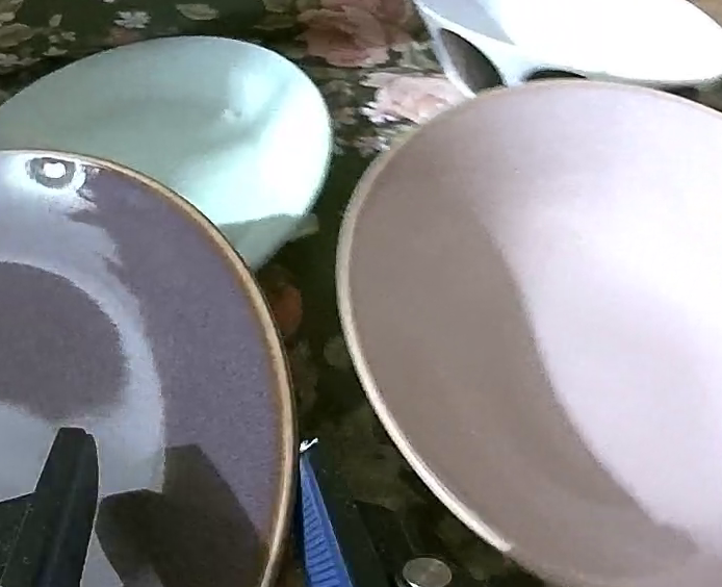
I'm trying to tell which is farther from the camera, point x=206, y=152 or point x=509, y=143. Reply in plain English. Of point x=206, y=152 and point x=509, y=143, the camera is farther from point x=206, y=152.
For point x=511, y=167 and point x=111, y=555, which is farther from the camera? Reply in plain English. Depth comparison of point x=511, y=167 and point x=111, y=555: the farther is point x=511, y=167.
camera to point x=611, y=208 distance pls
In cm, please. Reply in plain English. Looking through the camera, point x=611, y=208 is about 19.4 cm away.
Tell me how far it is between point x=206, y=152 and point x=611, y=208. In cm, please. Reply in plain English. Measured in 3D, the distance from point x=206, y=152 to point x=611, y=208 is 16.2 cm.
